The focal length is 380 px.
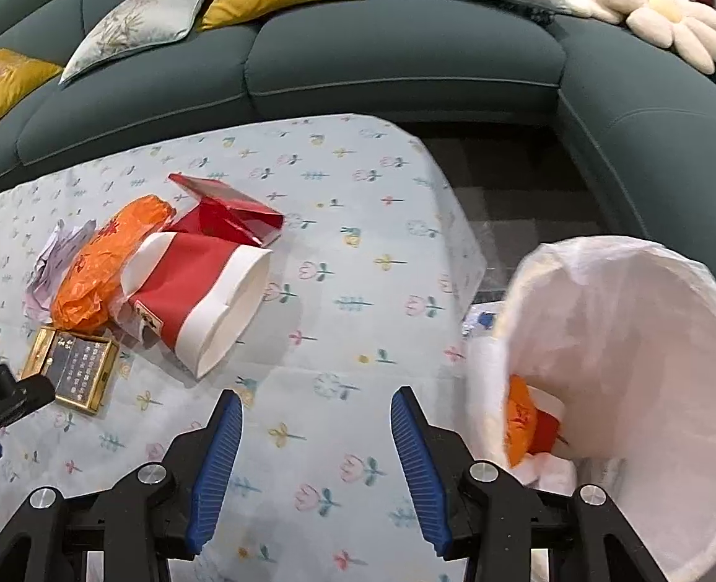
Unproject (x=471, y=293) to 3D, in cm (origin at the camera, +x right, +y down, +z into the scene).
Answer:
(14.5, 0.2, 47.5)

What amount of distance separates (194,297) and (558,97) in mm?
837

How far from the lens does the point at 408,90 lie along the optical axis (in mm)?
716

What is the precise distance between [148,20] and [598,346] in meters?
1.11

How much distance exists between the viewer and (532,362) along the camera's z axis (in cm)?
34.5

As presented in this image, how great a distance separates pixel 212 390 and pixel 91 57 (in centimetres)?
103.1

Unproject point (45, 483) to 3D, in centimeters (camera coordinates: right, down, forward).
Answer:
(-22.0, 13.9, 18.1)

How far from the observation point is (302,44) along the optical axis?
66.5 cm

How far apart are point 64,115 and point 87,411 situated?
34.97 inches

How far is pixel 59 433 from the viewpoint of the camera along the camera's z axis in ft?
0.67

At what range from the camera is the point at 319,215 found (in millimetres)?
299

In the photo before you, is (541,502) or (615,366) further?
(615,366)

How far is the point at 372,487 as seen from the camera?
0.614 feet

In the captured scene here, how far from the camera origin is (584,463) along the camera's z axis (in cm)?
33.7

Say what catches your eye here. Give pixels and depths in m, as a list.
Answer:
- dark green sofa (407,62): 0.671 m
- white-lined bin (642,385): 0.296 m

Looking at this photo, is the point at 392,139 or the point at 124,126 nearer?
the point at 392,139

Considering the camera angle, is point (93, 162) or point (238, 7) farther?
point (238, 7)

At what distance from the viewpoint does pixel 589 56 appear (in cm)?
60.8
